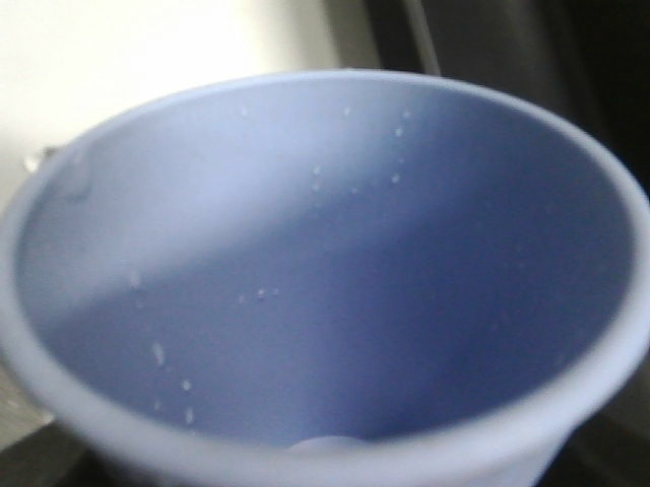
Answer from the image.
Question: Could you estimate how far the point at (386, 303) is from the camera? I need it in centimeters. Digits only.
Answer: 12.8

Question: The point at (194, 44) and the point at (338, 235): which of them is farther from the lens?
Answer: point at (194, 44)

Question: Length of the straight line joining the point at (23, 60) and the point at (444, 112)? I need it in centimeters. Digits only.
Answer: 38.4

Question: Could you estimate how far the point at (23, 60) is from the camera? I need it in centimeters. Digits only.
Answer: 37.6

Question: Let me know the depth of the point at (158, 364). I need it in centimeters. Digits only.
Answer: 10.4

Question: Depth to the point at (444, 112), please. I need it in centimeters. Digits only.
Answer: 10.7

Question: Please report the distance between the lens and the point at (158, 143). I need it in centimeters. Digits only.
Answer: 10.1

